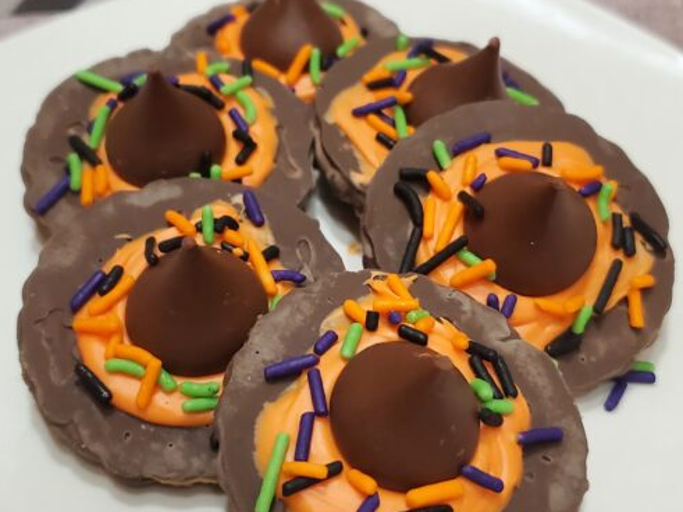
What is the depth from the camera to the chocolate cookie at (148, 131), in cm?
20.4
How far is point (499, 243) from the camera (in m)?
0.170
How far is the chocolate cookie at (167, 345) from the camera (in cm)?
17.5
